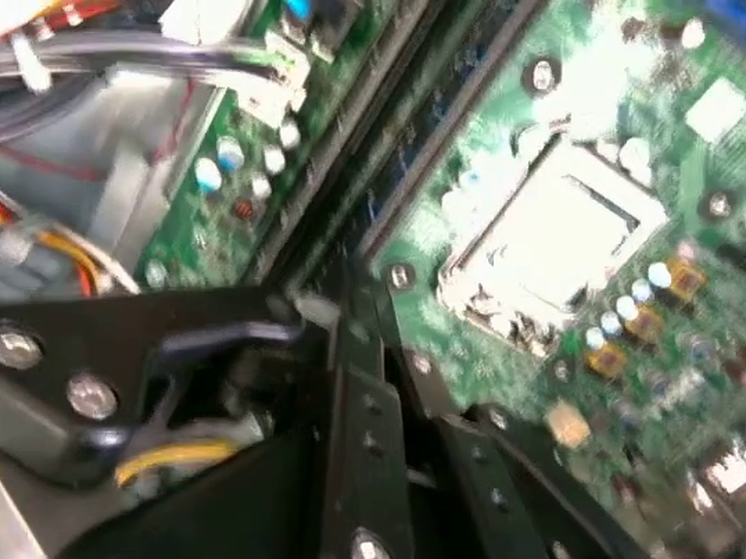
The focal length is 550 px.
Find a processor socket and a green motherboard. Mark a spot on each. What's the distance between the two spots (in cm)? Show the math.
Processor socket: at (576, 218), depth ≈ 17.6 cm
Green motherboard: at (570, 255), depth ≈ 18.2 cm
Offset in the image plane ≈ 1.1 cm
Depth offset = 18.2 - 17.6 = 0.6 cm
Total distance = √(offset in the image plane² + depth offset²) = √(1.1² + 0.6²) = 1.3 cm
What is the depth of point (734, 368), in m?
0.21
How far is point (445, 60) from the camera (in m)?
0.16
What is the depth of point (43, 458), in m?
0.07
